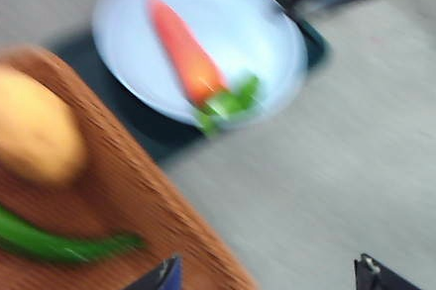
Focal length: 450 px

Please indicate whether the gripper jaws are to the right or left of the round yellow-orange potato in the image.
Right
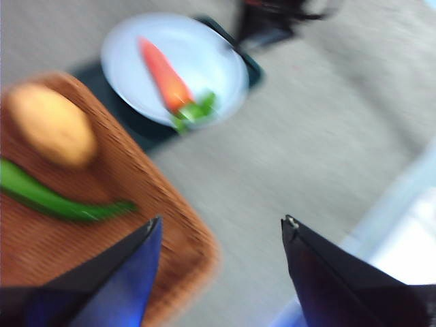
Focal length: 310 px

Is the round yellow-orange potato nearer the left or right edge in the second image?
Left
